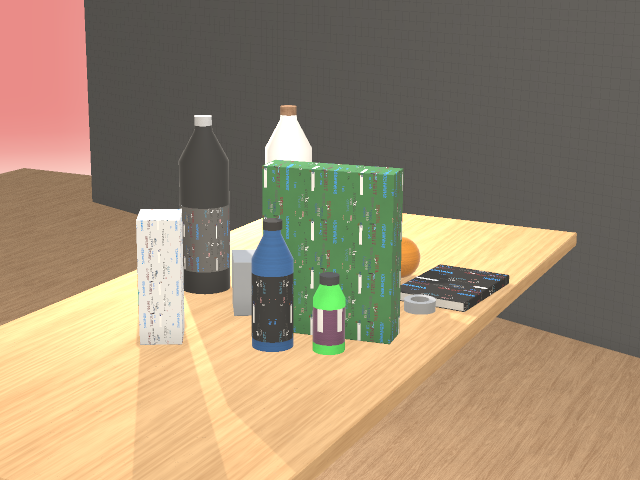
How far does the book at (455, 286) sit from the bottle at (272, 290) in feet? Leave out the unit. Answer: 1.5
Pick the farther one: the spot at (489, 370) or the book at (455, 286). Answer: spot at (489, 370)
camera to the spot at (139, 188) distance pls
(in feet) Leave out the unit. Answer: 21.5
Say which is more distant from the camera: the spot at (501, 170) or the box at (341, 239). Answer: spot at (501, 170)
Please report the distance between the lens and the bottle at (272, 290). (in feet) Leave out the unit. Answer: 5.6
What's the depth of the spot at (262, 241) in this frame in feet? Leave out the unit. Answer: 5.6
